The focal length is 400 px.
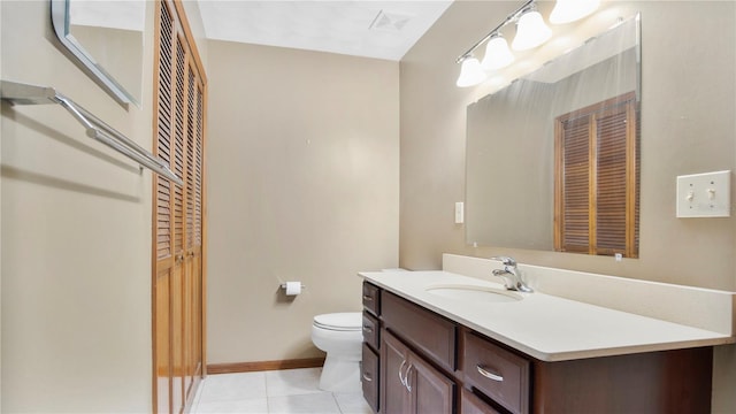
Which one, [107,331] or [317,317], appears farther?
[317,317]

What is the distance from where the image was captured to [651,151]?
1.14 metres

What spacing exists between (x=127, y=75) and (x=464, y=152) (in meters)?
1.59

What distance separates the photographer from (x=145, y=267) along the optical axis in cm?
121

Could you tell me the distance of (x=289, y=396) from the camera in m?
2.42

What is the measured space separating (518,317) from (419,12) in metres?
1.94

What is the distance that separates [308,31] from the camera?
2635 mm

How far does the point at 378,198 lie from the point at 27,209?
2495mm

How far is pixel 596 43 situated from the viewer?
133 cm

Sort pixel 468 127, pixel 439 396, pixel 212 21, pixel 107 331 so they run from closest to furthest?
pixel 107 331, pixel 439 396, pixel 468 127, pixel 212 21

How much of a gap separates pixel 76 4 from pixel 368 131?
235 centimetres

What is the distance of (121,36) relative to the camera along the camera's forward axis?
0.99m

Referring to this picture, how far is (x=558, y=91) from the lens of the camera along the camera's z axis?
1.51 metres

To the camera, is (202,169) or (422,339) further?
(202,169)

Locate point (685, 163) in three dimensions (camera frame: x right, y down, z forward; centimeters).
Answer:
(83, -11, 105)

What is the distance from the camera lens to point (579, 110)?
55.6 inches

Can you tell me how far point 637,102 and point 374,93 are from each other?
208 centimetres

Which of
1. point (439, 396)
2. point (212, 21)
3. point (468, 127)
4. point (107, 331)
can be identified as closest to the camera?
point (107, 331)

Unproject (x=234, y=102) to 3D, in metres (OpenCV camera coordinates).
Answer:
(-0.92, -0.72, 2.78)

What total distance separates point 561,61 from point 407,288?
1039 mm

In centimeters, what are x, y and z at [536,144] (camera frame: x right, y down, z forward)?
(68, -25, 163)

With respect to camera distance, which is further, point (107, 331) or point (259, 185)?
point (259, 185)

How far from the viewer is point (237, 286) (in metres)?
2.76
